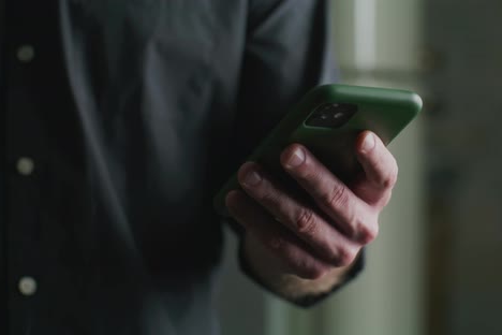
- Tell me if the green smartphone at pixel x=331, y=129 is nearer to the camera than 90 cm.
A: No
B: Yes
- B
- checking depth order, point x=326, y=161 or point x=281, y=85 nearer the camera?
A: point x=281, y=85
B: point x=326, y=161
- B
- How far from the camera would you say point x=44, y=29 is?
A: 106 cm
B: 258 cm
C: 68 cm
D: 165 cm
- C
